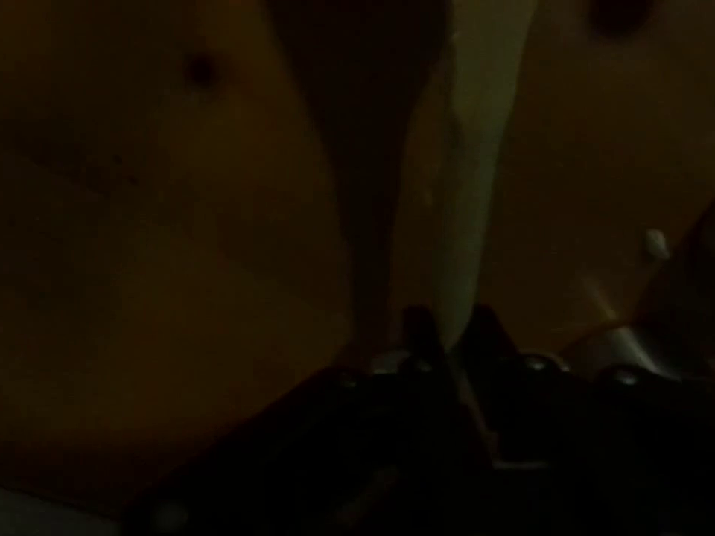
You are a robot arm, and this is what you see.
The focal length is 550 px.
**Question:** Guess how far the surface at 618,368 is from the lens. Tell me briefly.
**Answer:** It's about 4.9 inches away.

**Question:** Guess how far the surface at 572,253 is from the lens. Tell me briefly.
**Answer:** It's about 7.9 inches away.

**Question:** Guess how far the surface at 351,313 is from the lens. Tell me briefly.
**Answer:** It's about 8.1 inches away.

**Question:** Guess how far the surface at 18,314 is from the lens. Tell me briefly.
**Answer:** It's about 7.6 inches away.

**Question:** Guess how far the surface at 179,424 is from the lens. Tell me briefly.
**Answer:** It's about 8.9 inches away.

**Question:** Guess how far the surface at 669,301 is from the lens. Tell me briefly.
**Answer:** It's about 8.6 inches away.

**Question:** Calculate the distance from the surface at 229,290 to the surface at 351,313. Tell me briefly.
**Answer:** ~1.8 inches

